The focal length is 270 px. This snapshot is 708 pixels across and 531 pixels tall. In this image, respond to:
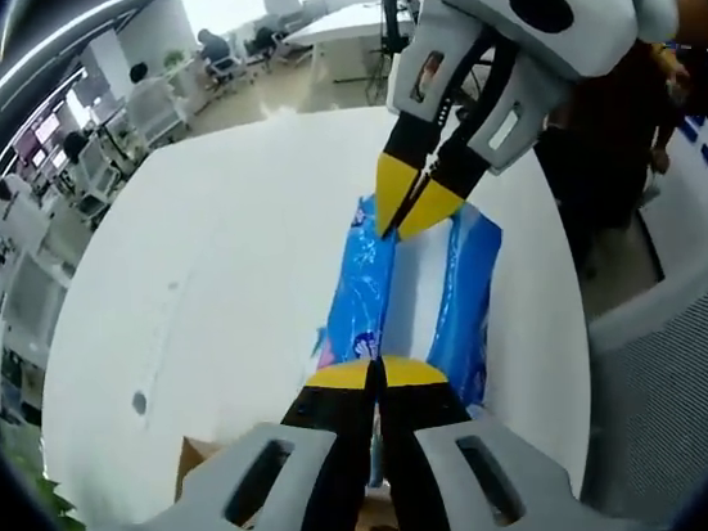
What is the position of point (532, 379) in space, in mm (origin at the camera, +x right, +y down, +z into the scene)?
(187, 128, 228)

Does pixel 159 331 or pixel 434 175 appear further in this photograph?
pixel 159 331

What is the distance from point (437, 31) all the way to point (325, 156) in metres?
0.413

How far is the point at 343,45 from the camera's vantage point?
194.6 centimetres

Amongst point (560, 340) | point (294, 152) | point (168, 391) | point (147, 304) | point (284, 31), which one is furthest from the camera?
point (284, 31)

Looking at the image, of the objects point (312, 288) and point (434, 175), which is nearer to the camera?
point (434, 175)

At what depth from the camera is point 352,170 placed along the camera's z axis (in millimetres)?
436

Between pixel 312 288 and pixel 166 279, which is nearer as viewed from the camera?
pixel 312 288

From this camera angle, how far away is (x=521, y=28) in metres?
0.059

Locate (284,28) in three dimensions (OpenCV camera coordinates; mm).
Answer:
(-1066, -3304, 2696)

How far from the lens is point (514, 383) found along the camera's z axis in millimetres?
232

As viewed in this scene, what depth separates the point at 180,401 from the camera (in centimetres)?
28.4

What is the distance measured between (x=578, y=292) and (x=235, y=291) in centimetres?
45.9

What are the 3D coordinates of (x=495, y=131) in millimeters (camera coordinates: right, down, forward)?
(64, -60, 101)

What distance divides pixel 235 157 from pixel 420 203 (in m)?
0.555

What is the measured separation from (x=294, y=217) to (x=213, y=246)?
0.150m

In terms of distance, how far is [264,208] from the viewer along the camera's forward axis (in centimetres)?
43.1

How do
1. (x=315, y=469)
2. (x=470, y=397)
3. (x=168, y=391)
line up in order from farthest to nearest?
(x=168, y=391) → (x=470, y=397) → (x=315, y=469)

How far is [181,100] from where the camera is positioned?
192.9 cm

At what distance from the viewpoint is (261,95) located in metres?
2.528

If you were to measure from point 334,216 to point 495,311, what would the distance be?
0.828 ft

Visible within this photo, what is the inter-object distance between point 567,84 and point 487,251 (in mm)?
100

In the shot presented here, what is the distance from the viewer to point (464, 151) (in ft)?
0.362
